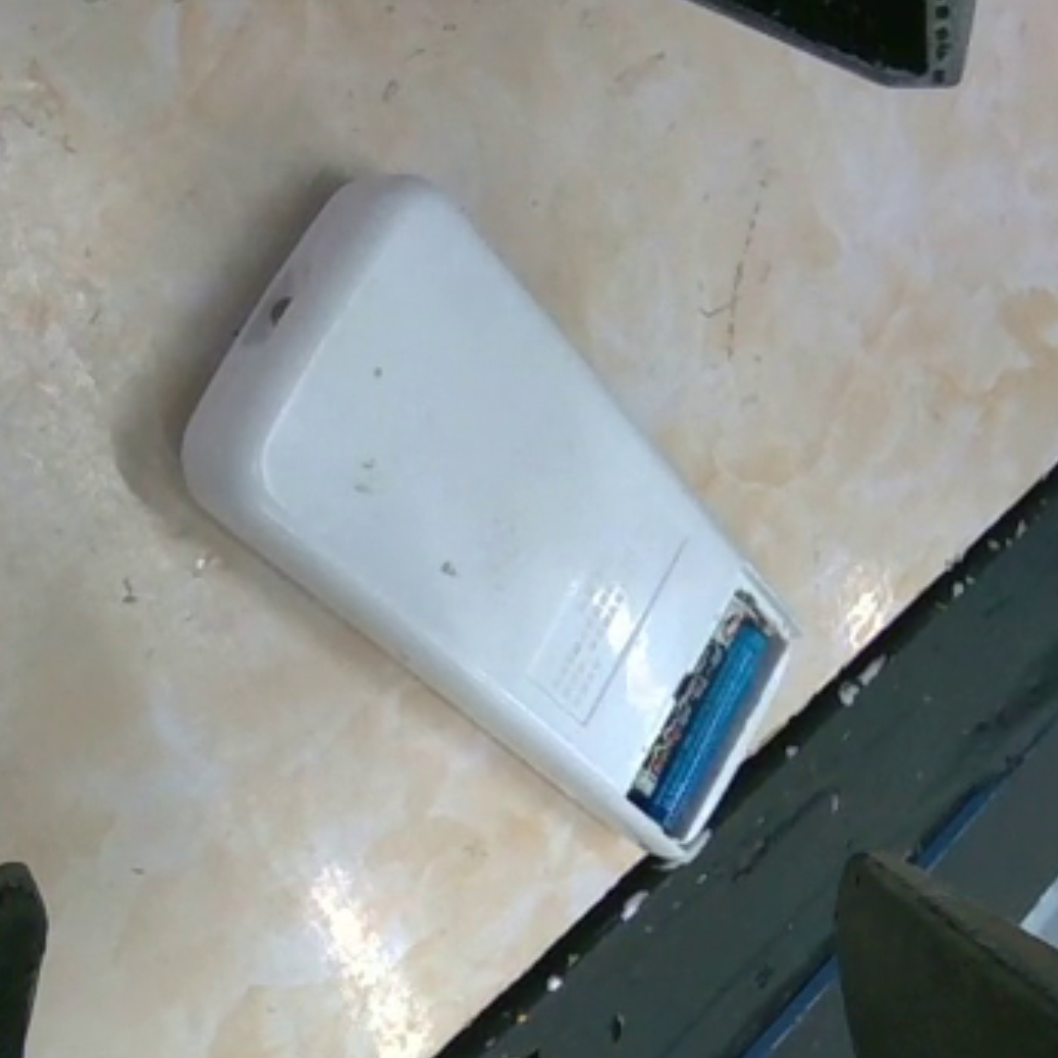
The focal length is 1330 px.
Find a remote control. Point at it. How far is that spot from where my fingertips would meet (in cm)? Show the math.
Where the fingertips would meet: pixel (446, 891), depth ≈ 14.9 cm
Remote control: pixel (478, 548), depth ≈ 19.6 cm
Forward = object depth − fingertip depth = 19.6 − 14.9 = 4.7 cm
Right of the fingertips ≈ 0.5 cm
Down from the fingertips ≈ -4.4 cm
Total distance = √(forward² + right² + down²) = √(4.7² + 0.5² + (-4.4)²) = 6.5 cm
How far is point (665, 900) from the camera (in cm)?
27.4
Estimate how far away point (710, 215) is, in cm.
23.6
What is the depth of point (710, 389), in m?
0.248
